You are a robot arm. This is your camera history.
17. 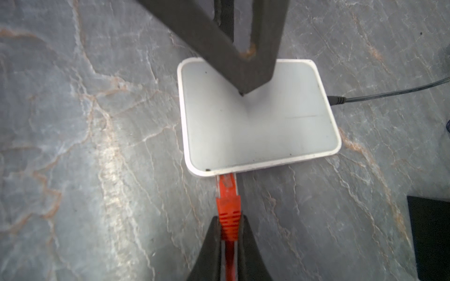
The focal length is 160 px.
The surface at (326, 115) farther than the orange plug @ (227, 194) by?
~2.8 cm.
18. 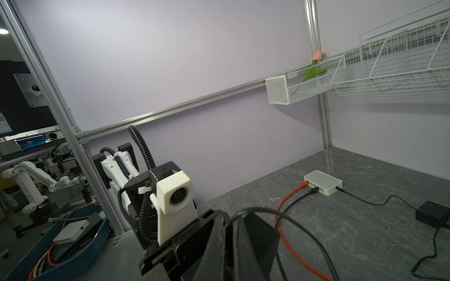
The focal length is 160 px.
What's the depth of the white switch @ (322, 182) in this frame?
~54.1 cm.
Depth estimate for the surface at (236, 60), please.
~65.5 cm.
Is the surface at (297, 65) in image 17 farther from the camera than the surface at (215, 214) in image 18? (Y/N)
N.
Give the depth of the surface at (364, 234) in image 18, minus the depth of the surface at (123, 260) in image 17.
28.1 cm.
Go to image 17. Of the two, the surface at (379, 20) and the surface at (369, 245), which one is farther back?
The surface at (379, 20).
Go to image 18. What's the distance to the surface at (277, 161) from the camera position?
~78.7 cm.
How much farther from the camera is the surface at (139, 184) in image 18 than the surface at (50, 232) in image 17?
14.8 cm.
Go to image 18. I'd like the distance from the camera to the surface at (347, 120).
~70.3 cm.
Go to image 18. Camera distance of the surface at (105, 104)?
~56.6 cm.
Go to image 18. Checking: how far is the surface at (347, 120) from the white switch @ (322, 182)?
~34.0 cm.
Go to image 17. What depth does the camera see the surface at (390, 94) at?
~17.4 cm.
